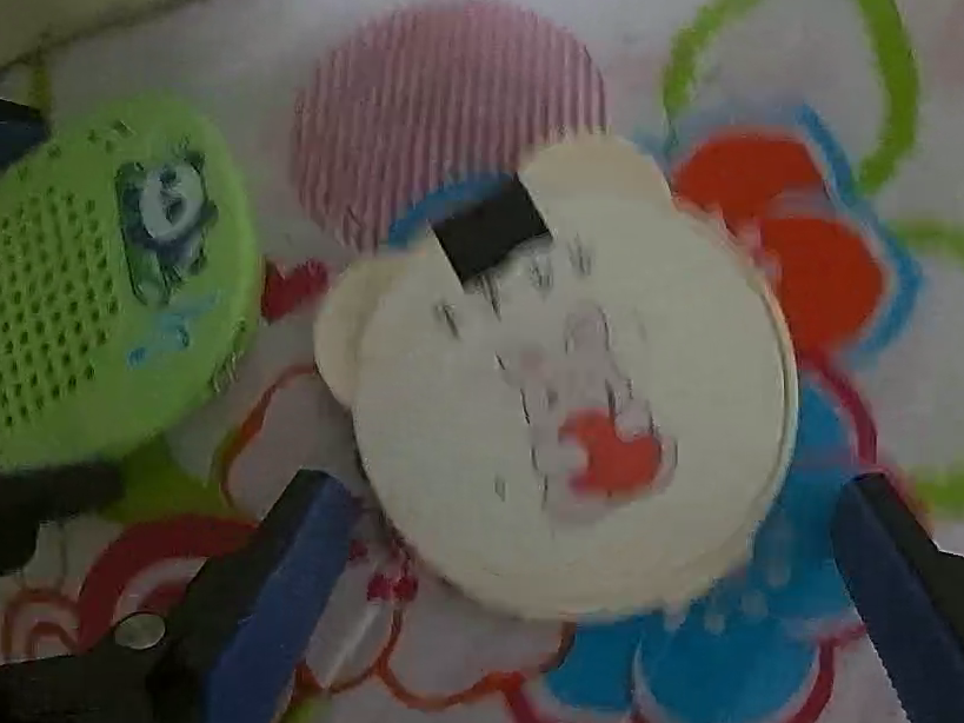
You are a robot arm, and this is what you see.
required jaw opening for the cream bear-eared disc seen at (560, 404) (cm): 7
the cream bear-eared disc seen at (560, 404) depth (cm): 11
